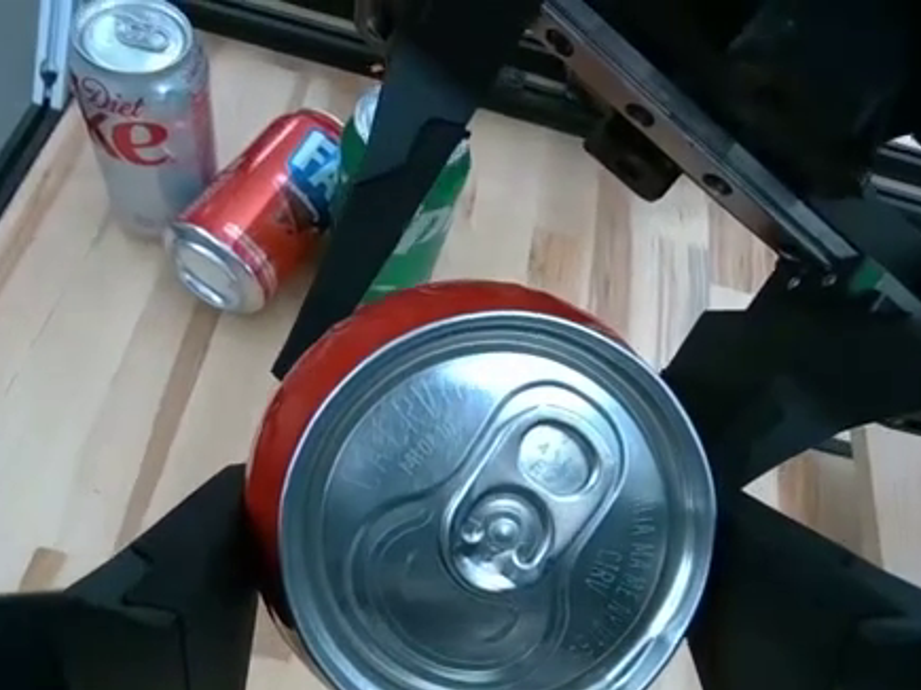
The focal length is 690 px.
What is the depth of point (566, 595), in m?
0.089
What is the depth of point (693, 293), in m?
0.472
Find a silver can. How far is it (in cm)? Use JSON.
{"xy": [145, 111], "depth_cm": 32.2}
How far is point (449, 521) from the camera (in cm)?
8.7
